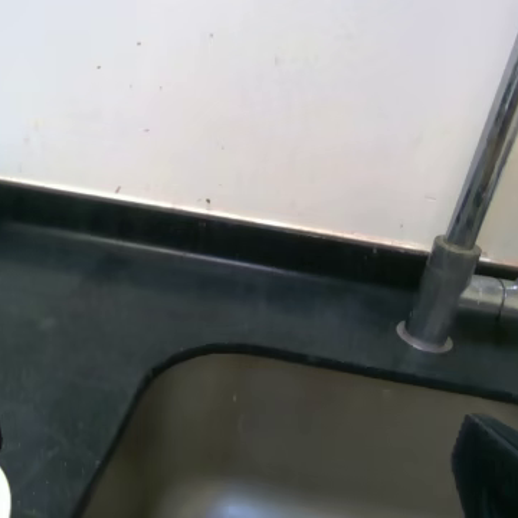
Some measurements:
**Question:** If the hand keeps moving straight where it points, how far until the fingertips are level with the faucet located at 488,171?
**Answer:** About 27.7 centimetres along the axis.

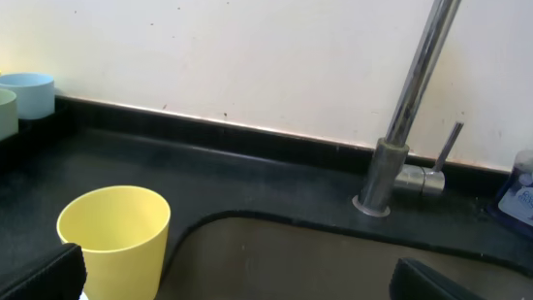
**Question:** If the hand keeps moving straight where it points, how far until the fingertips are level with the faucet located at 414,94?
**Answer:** About 27.7 centimetres along the axis.

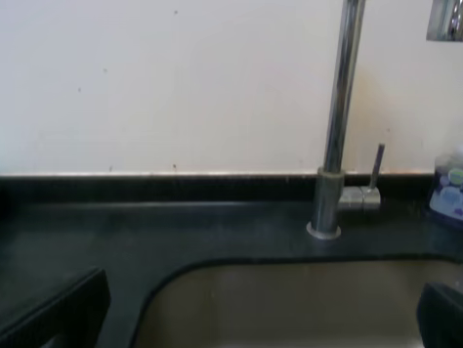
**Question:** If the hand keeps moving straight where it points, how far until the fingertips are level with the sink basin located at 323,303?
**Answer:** About 21.9 centimetres along the axis.

